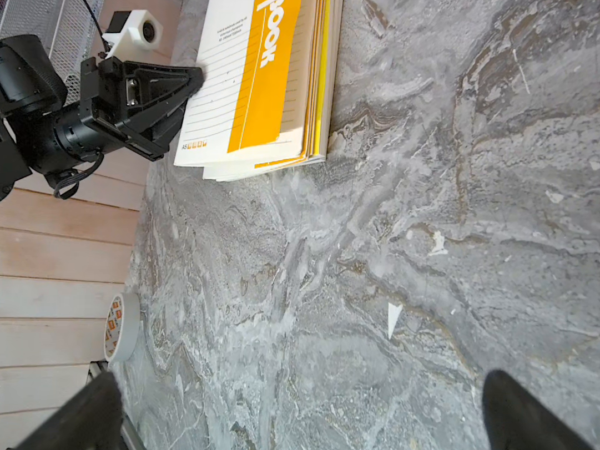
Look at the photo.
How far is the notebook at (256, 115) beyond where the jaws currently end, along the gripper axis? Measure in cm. Looks like 24.5 cm.
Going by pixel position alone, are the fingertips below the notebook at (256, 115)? Yes.
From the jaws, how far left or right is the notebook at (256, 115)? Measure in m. 0.044 m to the left or so.
